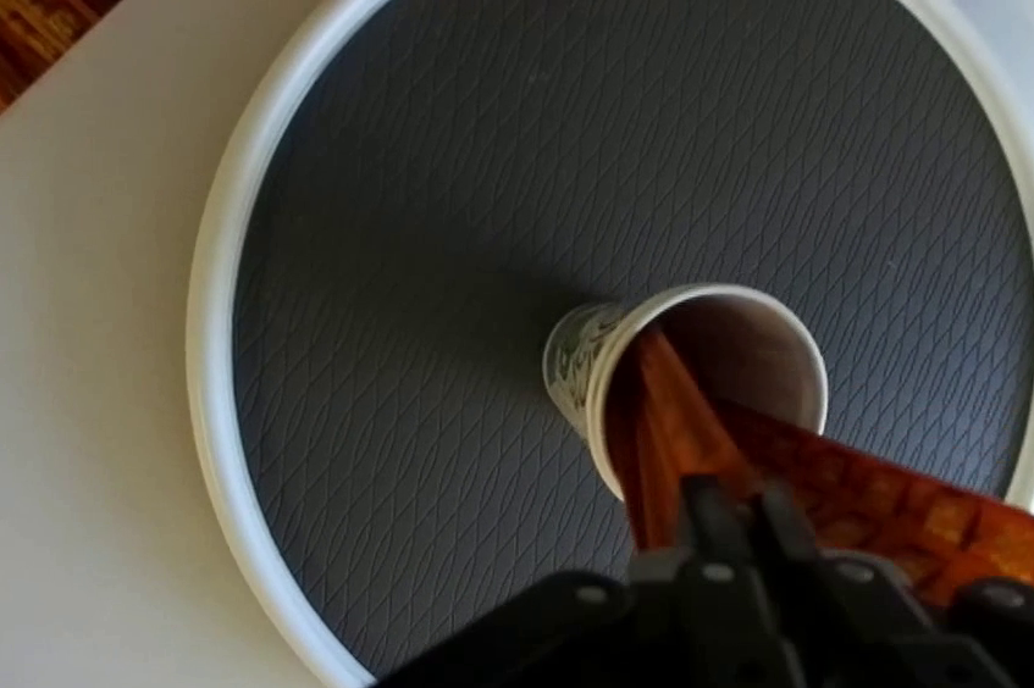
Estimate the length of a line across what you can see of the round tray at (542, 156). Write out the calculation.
Physical span: about 43.3 cm
Edge pixels: (190, 390), (1031, 153)
Span in pixels = sqrt((1031 - 190)^2 + (390 - 153)^2) = 874 px
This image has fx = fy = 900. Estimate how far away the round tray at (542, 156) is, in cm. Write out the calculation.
Distance = focal length * physical span / span in pixels = 900 * 43.3 / 874 = 44.6 cm
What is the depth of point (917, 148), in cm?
46.0
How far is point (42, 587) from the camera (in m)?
0.388
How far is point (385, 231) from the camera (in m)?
0.395
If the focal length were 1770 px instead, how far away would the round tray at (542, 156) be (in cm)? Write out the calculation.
Distance = focal length * physical span / span in pixels = 1770 * 43.3 / 874 = 87.7 cm
